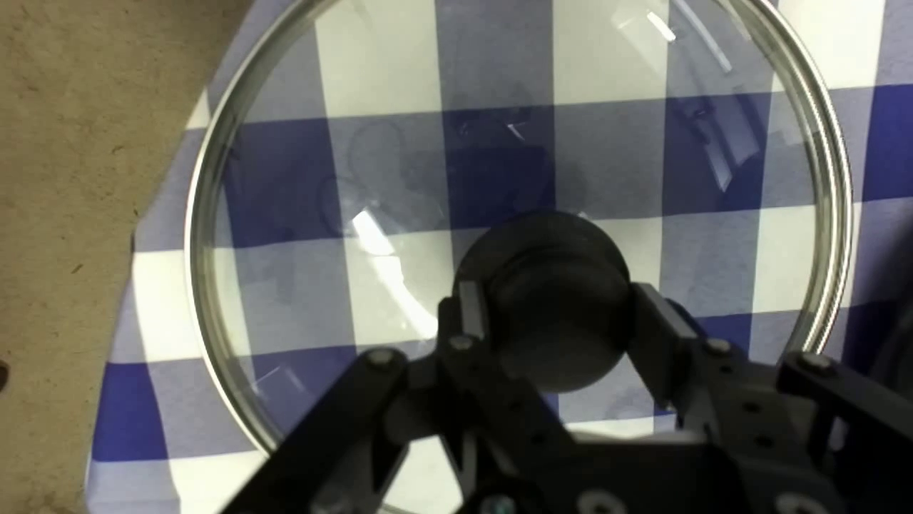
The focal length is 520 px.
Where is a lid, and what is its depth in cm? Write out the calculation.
Position in the image: (423, 118)
Opposite edges: (187, 243), (837, 127)
Apparent size = sqrt((837 - 187)^2 + (243 - 127)^2) = 660 px
Actual size ≈ 24.0 cm
Distance = focal length * actual size / apparent size = 520 * 24.0 / 660 = 18.9 cm
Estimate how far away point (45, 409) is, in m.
0.96
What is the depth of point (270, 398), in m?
0.21
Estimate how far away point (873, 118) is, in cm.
19.8
